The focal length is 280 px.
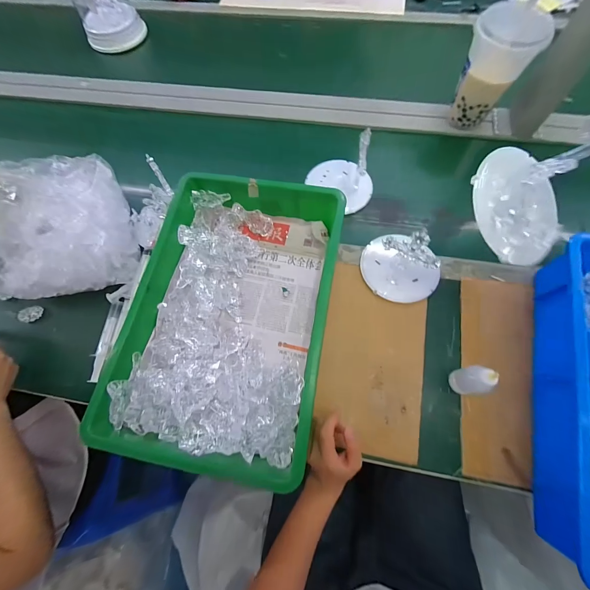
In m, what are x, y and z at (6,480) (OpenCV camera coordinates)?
(-0.376, 0.242, 0.366)

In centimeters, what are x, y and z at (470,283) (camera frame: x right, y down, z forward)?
(29.5, -1.9, 47.1)

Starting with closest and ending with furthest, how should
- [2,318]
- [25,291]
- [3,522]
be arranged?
[3,522] → [25,291] → [2,318]

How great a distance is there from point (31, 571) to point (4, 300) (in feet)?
1.371

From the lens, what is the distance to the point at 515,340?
43.7 centimetres

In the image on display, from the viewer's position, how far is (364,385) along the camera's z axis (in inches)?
16.63

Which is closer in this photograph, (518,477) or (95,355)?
(518,477)

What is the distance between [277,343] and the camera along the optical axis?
45.0cm

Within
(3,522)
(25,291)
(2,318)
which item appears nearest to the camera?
(3,522)

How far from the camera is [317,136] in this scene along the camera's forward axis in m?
0.847

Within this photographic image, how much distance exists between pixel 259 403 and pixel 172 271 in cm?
25.1

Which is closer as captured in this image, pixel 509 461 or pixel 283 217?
pixel 509 461

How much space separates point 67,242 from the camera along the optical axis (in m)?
0.413

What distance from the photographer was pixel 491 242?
0.299 m

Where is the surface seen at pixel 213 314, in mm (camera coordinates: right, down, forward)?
(-130, 31, 449)

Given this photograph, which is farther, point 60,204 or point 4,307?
point 4,307

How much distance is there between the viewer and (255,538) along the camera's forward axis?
1.831 feet

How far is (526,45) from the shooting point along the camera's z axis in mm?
445

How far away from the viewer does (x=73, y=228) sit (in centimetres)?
41.6

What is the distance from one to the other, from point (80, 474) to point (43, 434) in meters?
0.113

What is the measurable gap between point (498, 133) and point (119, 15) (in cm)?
95.8

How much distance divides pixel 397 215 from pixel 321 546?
0.577 m

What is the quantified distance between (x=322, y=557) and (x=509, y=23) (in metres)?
0.890
